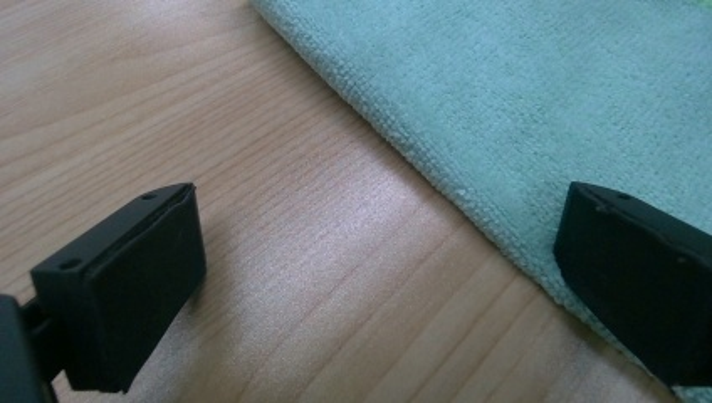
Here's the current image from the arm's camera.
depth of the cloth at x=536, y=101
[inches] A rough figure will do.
4

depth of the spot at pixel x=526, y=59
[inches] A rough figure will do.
4

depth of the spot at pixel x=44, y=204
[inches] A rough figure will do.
4

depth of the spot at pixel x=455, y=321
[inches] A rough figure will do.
4

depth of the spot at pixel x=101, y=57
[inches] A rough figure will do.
5

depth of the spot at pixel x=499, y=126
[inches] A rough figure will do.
4

